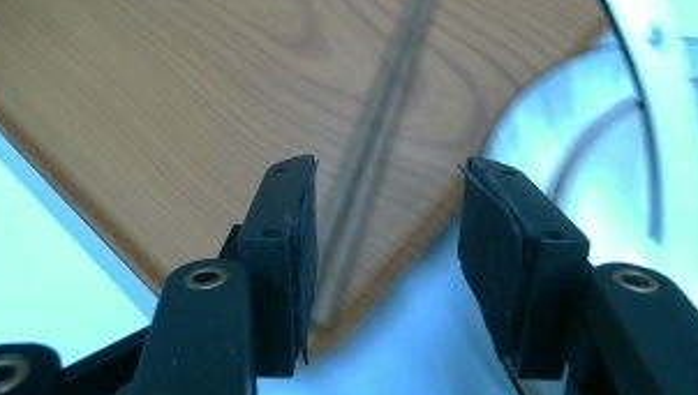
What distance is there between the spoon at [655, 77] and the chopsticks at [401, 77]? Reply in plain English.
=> The real-world distance between the spoon at [655, 77] and the chopsticks at [401, 77] is approximately 11.3 centimetres.
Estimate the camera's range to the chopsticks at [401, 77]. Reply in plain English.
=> The distance from the camera to the chopsticks at [401, 77] is 21.9 centimetres.
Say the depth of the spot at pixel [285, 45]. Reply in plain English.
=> The z-distance from the camera to the spot at pixel [285, 45] is 22.5 centimetres.
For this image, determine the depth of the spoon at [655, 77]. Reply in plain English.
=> The camera depth at the spoon at [655, 77] is 12.1 centimetres.
